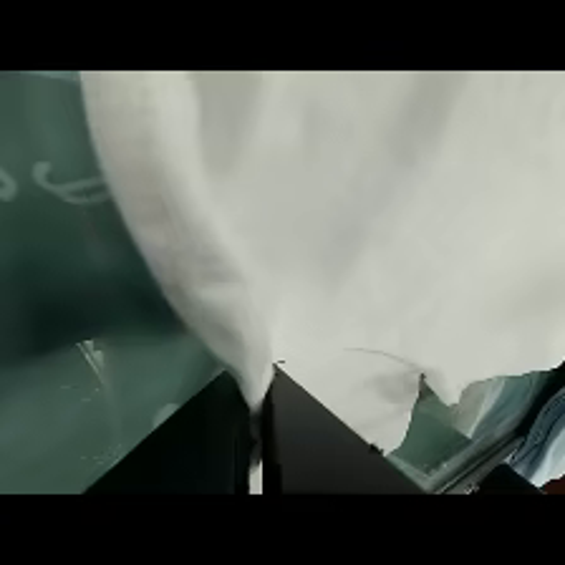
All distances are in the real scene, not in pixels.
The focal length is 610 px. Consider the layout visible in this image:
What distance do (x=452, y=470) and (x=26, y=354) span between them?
552mm

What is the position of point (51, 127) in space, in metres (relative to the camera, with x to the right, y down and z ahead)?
(-0.041, -0.032, 0.116)

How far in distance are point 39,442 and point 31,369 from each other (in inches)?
1.03

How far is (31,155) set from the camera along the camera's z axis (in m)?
0.117

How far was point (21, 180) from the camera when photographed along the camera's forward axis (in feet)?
0.388

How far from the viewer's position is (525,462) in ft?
2.794

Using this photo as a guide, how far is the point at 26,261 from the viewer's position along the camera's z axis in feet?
0.422

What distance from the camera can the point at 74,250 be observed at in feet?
0.444

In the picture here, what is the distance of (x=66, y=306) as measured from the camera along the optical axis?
0.467ft

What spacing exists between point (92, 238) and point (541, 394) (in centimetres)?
71.4

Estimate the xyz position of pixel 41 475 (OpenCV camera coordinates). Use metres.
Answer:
(-0.061, 0.051, 0.168)

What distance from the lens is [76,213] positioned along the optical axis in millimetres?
131

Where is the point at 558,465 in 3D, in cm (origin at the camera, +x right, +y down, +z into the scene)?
(43.1, 25.3, 88.5)

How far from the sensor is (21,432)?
15.4 centimetres

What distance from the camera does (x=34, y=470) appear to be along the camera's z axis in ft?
0.541
